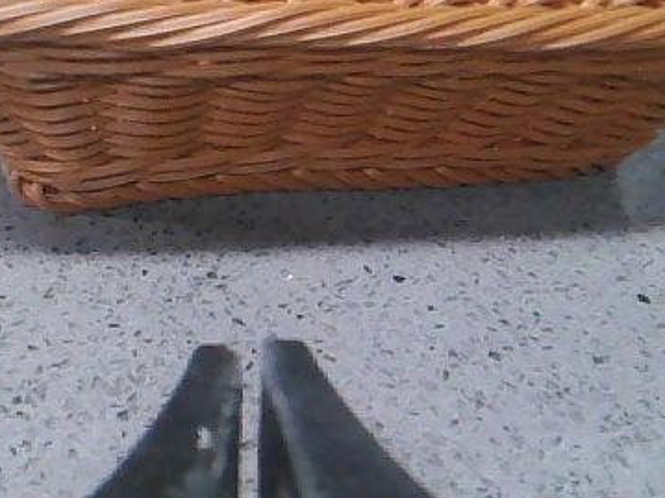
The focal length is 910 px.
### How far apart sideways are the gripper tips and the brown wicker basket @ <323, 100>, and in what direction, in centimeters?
right 1.9 cm

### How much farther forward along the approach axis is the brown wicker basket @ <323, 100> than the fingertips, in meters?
0.104 m

